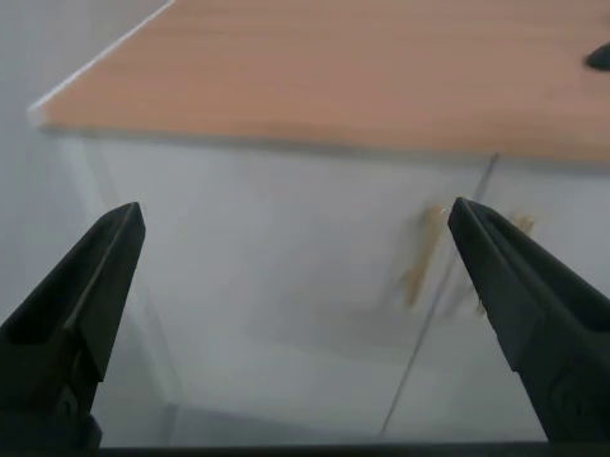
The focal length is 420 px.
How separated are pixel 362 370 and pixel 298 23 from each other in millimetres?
539

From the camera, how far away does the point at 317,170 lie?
40.1 centimetres

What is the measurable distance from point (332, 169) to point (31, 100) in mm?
291

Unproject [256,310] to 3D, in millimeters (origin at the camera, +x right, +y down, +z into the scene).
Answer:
(-70, 115, 582)

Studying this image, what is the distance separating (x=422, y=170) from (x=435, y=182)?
0.019 metres

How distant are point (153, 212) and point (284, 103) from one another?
0.629ft

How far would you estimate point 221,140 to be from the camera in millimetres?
380

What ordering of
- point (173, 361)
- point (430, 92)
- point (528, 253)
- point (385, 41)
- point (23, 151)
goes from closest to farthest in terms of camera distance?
1. point (528, 253)
2. point (23, 151)
3. point (430, 92)
4. point (385, 41)
5. point (173, 361)

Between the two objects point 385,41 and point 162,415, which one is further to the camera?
point 162,415

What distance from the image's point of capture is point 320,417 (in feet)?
2.788

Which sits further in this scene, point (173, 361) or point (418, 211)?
point (173, 361)

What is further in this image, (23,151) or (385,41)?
(385,41)

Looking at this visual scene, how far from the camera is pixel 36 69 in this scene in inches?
14.65

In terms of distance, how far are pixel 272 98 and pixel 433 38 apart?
0.913ft

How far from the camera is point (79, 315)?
0.082m

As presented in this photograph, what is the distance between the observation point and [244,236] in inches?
18.67

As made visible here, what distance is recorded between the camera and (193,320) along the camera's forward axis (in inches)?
24.24

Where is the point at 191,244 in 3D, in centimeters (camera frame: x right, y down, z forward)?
(-13.8, 1.9, 49.3)

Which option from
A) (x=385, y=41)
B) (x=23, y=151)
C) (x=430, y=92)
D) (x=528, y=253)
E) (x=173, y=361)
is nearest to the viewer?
(x=528, y=253)

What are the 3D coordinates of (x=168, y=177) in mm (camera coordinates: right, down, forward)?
(-140, -53, 418)

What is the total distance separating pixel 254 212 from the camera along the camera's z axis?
44.5 centimetres

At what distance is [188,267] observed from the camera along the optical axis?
1.720 feet

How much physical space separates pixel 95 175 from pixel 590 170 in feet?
1.570
